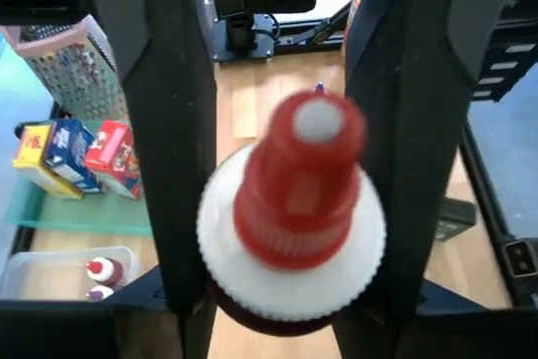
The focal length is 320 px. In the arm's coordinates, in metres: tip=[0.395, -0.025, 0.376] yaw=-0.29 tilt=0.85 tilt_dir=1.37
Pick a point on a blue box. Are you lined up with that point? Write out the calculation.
Blue box: at (72, 138)
Where the gripper would land if lowered straight down: (274, 328)
Offset right in the image ≈ -0.280 m
Offset up in the image ≈ 0.245 m
Image right, in the arm's axes = (cos(yaw), sin(yaw)) = (cos(-0.29), sin(-0.29)) = (0.958, -0.286)
Image up, in the arm's axes = (-sin(yaw), cos(yaw)) = (0.286, 0.958)
Move = offset right * image right + offset up * image up = -0.280 * (0.958, -0.286) + 0.245 * (0.286, 0.958) = (-0.198, 0.315) m
Target = tip + move = (0.395, -0.025) + (-0.198, 0.315) = (0.197, 0.290) m
Length of the move = sqrt((-0.198)^2 + 0.315^2) = 0.372 m
Lined up (within 0.02 m)? 0.372 >= 0.02, so no
